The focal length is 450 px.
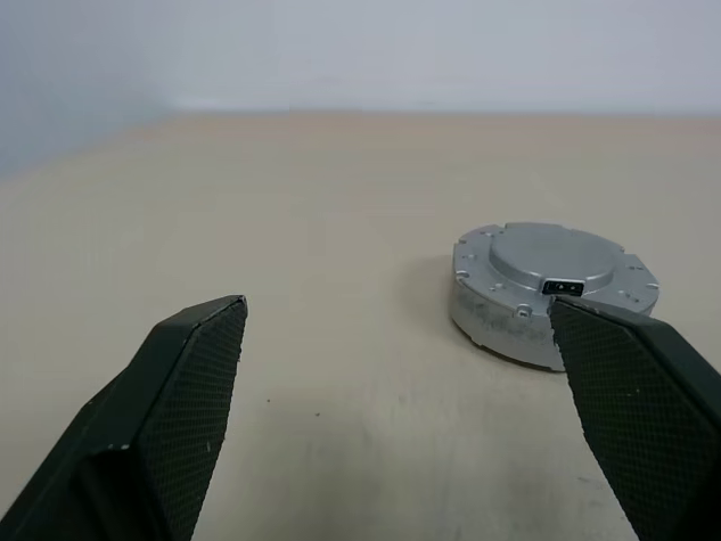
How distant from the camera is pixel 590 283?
17.8cm

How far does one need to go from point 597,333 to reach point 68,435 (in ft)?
0.286

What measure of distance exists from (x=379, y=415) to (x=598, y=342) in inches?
3.88

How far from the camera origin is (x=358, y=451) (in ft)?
0.497

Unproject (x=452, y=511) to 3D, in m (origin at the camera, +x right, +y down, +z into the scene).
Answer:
(0.028, 0.072, 0.133)

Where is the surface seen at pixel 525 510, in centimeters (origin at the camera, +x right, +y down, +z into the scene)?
(4.9, 7.1, 13.2)

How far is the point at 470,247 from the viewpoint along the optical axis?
0.716 feet

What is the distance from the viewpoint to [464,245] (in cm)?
22.0

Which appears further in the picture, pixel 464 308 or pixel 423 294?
pixel 423 294

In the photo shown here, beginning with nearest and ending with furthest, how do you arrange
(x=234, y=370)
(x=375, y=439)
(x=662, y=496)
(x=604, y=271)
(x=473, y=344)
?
(x=662, y=496) → (x=234, y=370) → (x=375, y=439) → (x=604, y=271) → (x=473, y=344)

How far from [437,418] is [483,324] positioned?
0.155 ft

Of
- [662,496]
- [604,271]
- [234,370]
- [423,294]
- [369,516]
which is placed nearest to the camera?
[662,496]

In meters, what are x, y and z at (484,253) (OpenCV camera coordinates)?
(0.058, -0.008, 0.213)

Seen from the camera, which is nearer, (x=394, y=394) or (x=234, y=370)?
(x=234, y=370)

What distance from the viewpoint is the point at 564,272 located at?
0.594ft

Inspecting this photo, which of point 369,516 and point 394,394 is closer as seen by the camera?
point 369,516

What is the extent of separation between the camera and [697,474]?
0.195 ft

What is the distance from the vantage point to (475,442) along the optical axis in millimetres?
154

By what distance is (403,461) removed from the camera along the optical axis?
148 mm

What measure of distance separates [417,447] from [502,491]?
3.0 centimetres

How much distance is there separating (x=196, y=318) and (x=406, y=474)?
0.318 ft

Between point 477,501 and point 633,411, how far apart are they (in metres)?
0.080

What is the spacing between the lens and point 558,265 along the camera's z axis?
185 mm
